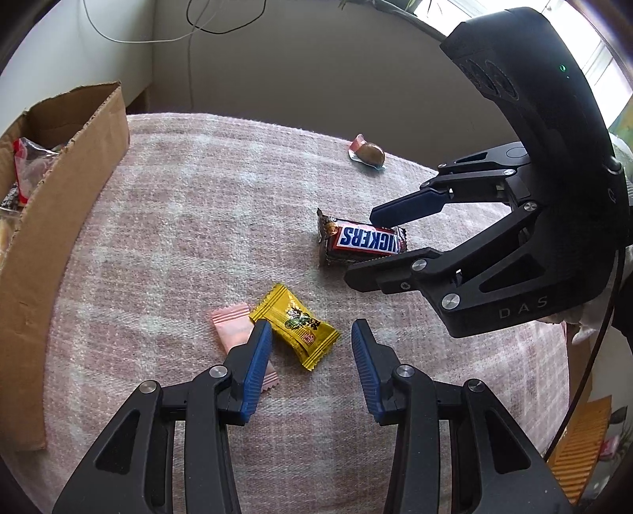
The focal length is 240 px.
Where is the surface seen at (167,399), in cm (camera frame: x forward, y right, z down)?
(6.3, -5.0, 4.7)

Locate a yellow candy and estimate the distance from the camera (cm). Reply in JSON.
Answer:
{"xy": [294, 325], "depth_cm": 12.6}

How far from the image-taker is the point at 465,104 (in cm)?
48.1

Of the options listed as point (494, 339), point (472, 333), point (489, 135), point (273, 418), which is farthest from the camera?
point (489, 135)

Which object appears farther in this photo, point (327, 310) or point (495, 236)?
point (327, 310)

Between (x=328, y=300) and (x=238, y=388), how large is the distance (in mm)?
87

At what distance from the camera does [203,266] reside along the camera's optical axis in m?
0.134

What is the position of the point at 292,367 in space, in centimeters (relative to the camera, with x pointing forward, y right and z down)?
(12.5, -1.0, 5.7)

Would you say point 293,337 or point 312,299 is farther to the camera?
point 312,299

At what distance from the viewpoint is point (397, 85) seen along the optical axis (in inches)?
18.29

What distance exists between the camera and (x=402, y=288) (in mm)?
110

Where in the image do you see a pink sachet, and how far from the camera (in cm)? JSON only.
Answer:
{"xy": [234, 330], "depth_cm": 12.0}

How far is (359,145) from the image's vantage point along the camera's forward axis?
21.9 centimetres

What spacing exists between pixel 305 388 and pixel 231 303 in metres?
0.063

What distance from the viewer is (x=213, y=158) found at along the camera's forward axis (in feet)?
0.561

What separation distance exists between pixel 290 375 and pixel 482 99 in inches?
31.71

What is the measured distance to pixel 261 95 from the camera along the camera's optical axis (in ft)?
1.586

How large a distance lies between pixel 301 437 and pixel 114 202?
195 mm

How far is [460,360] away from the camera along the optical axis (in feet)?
0.519
